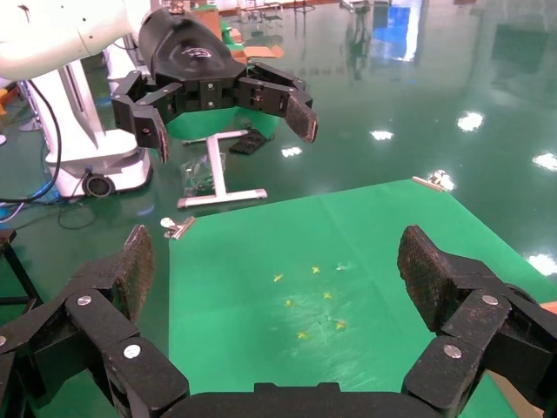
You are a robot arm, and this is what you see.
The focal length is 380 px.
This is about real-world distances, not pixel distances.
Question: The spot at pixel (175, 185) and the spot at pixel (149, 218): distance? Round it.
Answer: 40cm

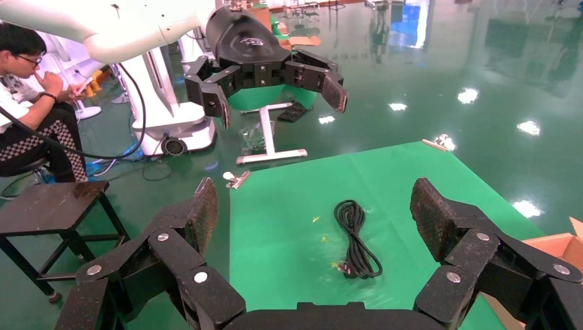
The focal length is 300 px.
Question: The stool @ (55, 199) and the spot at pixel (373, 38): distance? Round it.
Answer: 395cm

